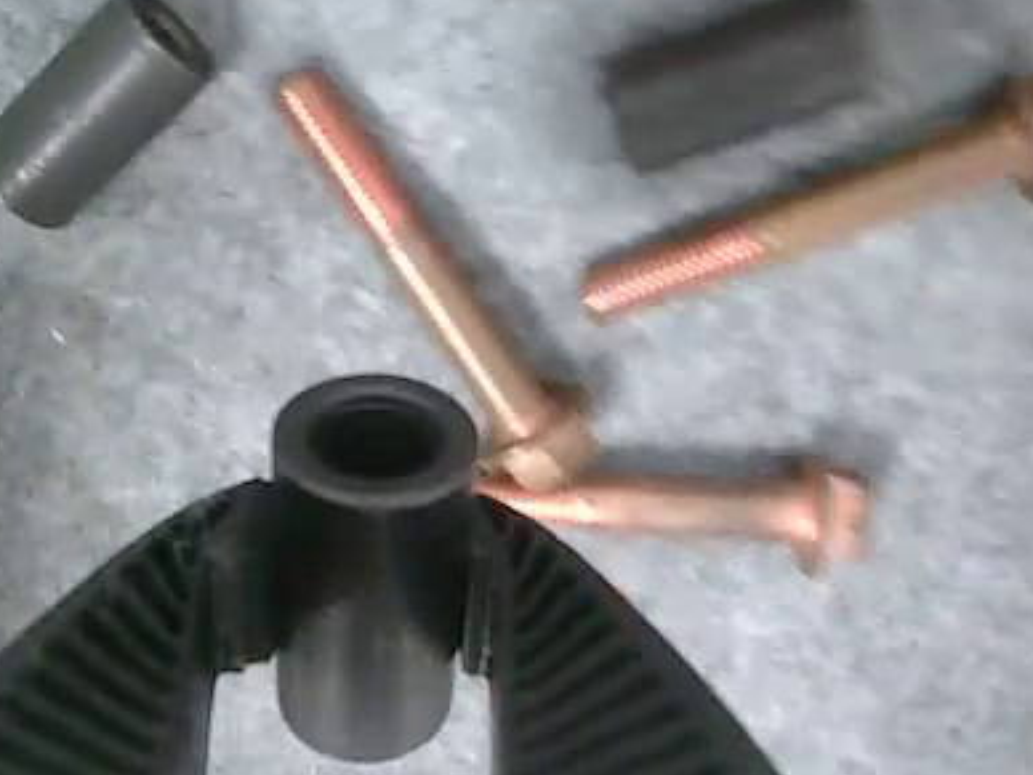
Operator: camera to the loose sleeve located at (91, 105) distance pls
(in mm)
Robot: around 168 mm
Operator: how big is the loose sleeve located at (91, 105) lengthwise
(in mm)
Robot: around 37 mm
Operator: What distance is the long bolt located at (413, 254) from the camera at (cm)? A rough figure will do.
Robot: around 18 cm
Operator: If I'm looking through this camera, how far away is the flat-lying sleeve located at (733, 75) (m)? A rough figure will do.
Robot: around 0.16 m
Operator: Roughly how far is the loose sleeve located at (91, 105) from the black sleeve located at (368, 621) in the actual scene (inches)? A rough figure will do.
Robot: around 4 in
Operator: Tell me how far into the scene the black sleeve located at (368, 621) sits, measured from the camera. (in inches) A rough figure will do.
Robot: around 5 in
